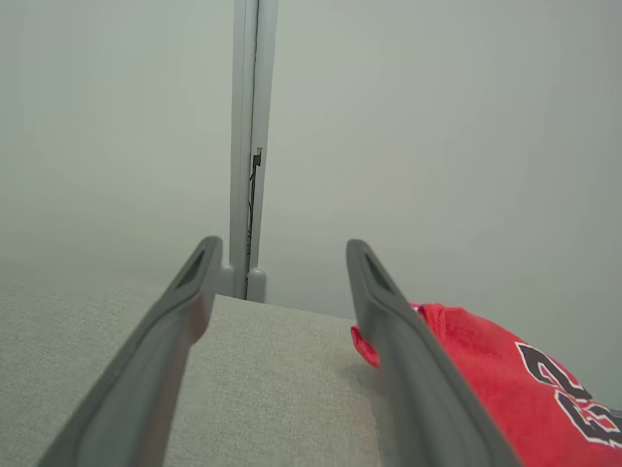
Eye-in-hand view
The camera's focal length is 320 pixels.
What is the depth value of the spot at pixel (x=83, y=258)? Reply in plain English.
From the viewpoint of this photo, the spot at pixel (x=83, y=258) is 721 millimetres away.
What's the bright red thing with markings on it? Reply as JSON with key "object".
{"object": "red fabric, likely a sports jersey"}
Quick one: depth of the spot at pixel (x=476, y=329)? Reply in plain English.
The spot at pixel (x=476, y=329) lies at roughly 279 millimetres from the camera.
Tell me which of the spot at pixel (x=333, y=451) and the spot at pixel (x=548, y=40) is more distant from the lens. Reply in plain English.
Of the spot at pixel (x=333, y=451) and the spot at pixel (x=548, y=40), the more remote from the camera is the spot at pixel (x=548, y=40).
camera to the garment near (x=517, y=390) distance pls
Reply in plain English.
The garment near (x=517, y=390) appears at a camera distance of 251 millimetres.
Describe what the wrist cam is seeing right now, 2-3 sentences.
Two grey gripper fingers reach up from the bottom of the frame over a flat, light grey textured surface. A red piece of fabric with dark, white-outlined numerals lies at the lower right, partly behind the right finger. Behind the surface are plain pale panels with a grey vertical strip between them.
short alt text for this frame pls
Gripper fingers near red numbered fabric on grey surface
